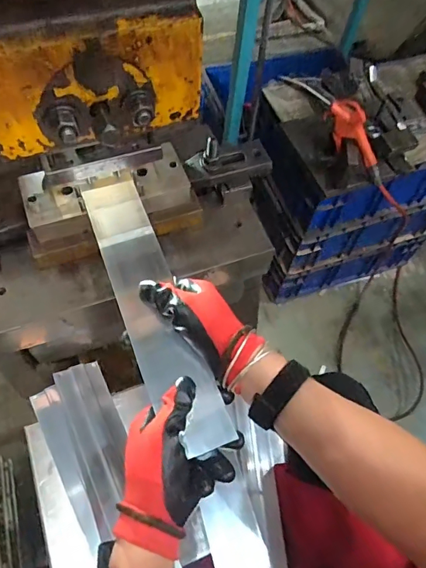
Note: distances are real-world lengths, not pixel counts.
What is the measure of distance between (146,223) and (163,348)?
0.15 metres

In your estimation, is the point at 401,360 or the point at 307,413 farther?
the point at 401,360

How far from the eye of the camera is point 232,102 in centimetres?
97.3

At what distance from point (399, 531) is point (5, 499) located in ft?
2.59

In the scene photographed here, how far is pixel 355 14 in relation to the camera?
4.166 ft

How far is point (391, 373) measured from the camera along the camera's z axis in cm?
121.5

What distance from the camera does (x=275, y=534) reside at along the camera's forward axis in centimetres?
53.4

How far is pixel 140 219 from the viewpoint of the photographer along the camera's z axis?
50.3 cm

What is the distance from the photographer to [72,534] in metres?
0.52

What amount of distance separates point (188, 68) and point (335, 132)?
49.0cm

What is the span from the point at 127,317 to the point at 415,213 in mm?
947

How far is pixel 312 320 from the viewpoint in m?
1.28

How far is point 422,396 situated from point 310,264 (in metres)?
0.49

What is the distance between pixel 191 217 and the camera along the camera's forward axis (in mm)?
549

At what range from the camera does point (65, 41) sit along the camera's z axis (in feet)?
0.95

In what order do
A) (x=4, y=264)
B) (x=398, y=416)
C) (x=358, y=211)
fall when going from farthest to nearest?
(x=398, y=416), (x=358, y=211), (x=4, y=264)

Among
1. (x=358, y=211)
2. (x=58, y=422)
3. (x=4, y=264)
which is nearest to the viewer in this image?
(x=4, y=264)

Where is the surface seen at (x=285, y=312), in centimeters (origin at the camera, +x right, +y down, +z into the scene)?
(21.3, 8.5, 129.4)

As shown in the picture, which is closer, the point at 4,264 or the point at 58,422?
the point at 4,264

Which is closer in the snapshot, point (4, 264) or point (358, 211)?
point (4, 264)

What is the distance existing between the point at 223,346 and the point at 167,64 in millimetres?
234

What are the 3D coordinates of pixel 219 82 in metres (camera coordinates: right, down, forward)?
(0.017, -0.563, 1.225)

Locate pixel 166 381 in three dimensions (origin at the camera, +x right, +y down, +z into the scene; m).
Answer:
(-0.044, 0.092, 0.413)
